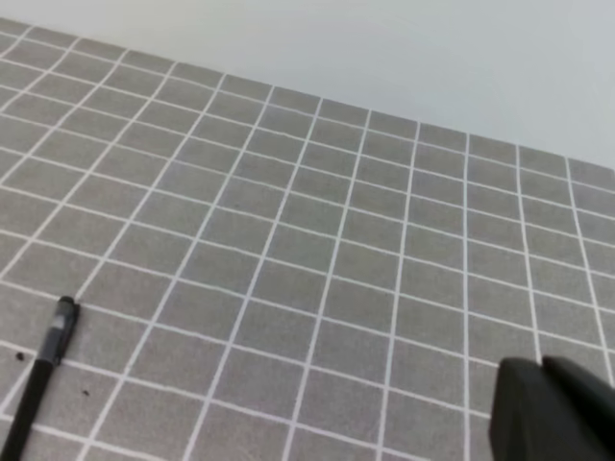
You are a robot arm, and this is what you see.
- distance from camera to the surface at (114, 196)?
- About 16.3 inches from the camera.
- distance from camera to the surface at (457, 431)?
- About 12.7 inches from the camera.
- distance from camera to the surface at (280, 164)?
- About 18.9 inches from the camera.
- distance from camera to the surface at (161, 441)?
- About 11.5 inches from the camera.
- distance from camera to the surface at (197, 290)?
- About 14.4 inches from the camera.
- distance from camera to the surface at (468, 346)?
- About 14.5 inches from the camera.
